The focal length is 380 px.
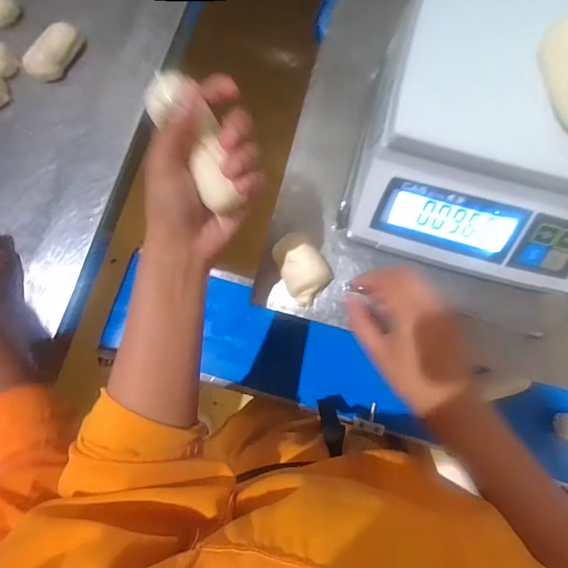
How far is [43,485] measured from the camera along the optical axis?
0.35m

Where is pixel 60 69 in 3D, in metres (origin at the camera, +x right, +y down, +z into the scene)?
(-0.308, -0.296, 0.520)

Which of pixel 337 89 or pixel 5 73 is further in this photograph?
pixel 5 73

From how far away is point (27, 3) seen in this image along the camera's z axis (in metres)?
0.52

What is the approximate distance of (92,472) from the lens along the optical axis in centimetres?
27.8

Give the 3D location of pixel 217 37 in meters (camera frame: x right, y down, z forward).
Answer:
(-0.138, -0.510, 0.778)

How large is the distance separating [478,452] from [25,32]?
29.25 inches

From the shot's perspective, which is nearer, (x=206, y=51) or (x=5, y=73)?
(x=5, y=73)

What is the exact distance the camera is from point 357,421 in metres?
0.57

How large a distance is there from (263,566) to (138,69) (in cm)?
61.0

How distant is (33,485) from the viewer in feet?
1.13

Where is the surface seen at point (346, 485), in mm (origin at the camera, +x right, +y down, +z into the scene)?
(39, 127, 237)

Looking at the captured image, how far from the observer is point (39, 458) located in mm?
355

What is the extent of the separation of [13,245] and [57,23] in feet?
1.01

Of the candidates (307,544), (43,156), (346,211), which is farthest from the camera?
(43,156)

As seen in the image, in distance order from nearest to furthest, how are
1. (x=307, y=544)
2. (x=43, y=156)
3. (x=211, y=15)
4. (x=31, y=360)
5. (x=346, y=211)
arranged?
(x=307, y=544)
(x=346, y=211)
(x=31, y=360)
(x=43, y=156)
(x=211, y=15)

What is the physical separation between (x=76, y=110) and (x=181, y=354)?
1.527 feet

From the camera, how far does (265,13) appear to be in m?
0.79

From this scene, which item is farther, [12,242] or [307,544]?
[12,242]

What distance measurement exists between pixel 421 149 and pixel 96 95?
0.46 meters

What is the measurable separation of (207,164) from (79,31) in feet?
1.47

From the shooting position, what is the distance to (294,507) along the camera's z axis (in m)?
0.21

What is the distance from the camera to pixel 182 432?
0.29 metres
